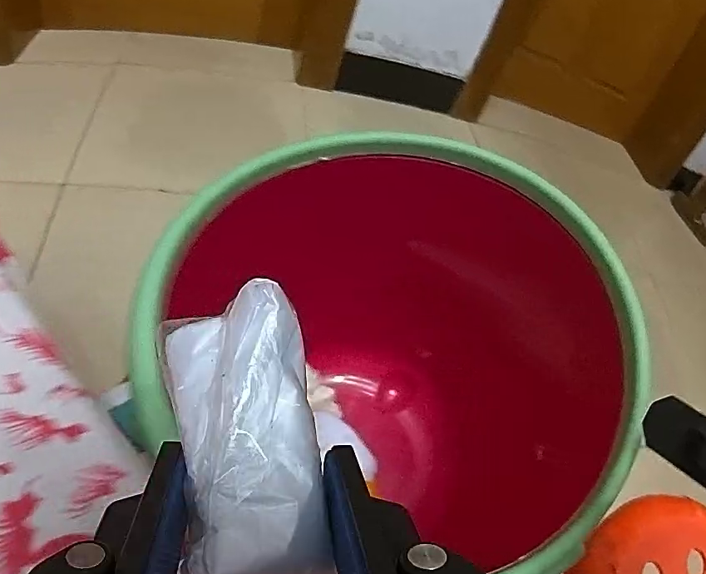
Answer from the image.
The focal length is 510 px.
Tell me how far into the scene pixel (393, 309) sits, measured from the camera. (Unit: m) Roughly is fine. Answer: Roughly 0.41 m.
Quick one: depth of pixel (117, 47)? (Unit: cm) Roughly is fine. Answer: Roughly 121 cm.
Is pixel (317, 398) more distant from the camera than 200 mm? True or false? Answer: True.
